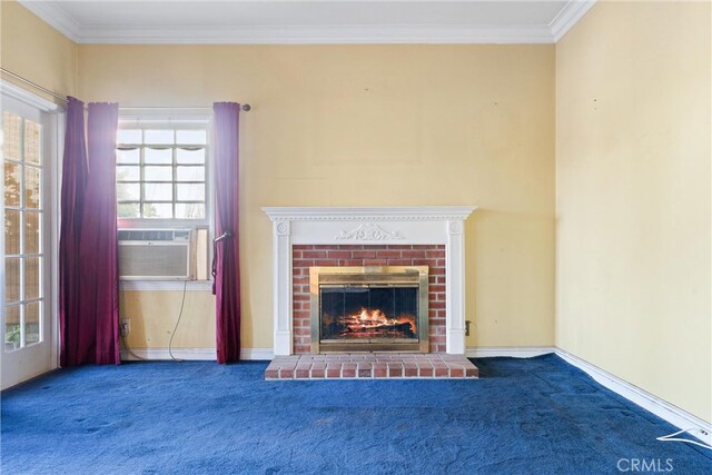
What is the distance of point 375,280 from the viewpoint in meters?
3.11

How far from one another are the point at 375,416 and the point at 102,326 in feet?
7.50

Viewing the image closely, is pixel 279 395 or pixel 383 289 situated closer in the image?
pixel 279 395

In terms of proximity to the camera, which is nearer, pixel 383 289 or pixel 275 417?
pixel 275 417

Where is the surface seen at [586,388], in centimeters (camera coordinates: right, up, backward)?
(151, -99, -255)

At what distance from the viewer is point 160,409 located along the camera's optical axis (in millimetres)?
2285

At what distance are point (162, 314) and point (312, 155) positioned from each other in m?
1.78

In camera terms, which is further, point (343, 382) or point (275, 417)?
point (343, 382)

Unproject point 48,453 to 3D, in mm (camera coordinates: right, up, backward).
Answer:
(-1446, -1014, -1836)

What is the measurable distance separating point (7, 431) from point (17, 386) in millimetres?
781

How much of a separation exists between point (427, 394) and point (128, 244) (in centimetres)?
255

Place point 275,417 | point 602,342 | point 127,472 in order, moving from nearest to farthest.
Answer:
point 127,472, point 275,417, point 602,342

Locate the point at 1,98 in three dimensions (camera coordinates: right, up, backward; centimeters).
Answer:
(-232, 91, -256)

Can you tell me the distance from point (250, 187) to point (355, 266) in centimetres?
107

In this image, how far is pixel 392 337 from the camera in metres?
3.12

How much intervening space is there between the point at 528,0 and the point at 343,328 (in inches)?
111

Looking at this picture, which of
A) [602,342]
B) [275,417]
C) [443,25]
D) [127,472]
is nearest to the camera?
[127,472]

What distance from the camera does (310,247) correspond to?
3.12m

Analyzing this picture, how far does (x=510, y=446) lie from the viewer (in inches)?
73.4

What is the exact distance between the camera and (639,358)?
229cm

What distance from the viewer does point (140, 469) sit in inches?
67.1

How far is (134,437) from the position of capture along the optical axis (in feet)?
6.47

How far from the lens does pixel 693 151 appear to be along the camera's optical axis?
1.92 metres
